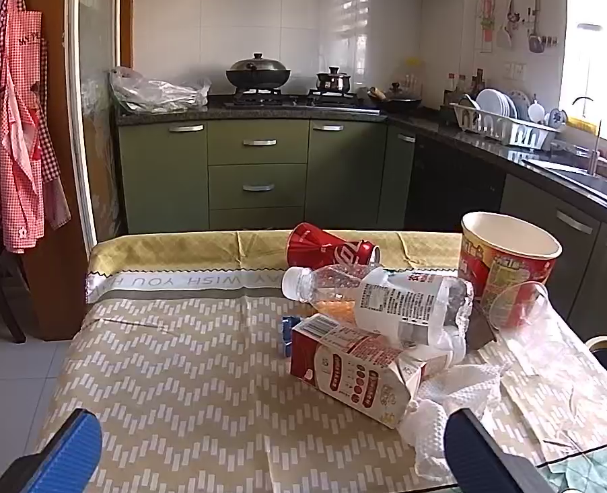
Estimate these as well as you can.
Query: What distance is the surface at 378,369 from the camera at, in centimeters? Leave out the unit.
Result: 30.4
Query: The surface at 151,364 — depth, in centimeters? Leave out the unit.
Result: 36.4
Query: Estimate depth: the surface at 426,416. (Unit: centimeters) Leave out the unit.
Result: 28.4
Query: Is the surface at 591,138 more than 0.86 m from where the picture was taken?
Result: Yes.
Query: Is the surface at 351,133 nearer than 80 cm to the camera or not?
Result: No.
